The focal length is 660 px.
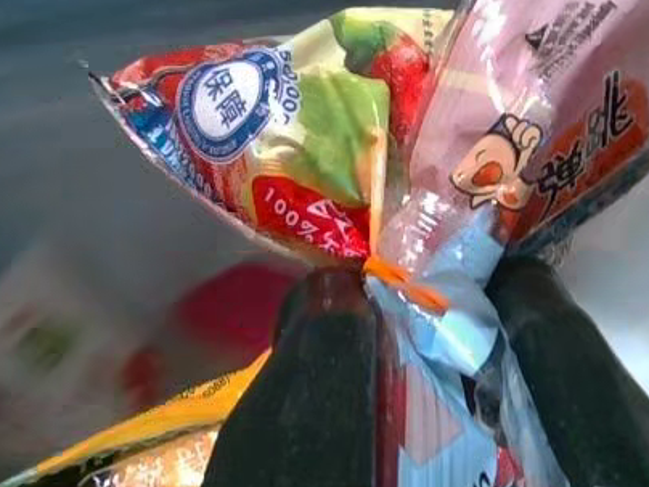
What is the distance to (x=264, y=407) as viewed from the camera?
0.216ft

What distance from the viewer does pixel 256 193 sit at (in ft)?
0.307

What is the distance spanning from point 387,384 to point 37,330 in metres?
0.256

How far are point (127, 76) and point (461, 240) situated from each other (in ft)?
0.198

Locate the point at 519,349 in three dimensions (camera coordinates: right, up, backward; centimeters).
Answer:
(2.1, -1.1, -7.0)

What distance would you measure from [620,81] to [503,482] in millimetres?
45

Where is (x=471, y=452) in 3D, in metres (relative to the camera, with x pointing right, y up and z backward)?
(0.014, -0.020, -0.064)

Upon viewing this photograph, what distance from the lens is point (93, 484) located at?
0.095m

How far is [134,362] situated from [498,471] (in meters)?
0.281

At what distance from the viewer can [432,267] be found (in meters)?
0.079

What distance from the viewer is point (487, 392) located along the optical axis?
0.068 metres

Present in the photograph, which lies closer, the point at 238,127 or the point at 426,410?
the point at 426,410

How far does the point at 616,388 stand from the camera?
6.5cm

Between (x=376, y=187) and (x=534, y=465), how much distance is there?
0.039 meters

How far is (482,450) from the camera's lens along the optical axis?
6.3cm

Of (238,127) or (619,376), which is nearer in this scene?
(619,376)

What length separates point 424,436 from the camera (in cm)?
6.6

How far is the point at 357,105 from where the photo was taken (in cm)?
8.9

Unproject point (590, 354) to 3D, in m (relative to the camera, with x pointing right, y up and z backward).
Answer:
(0.028, -0.012, -0.067)
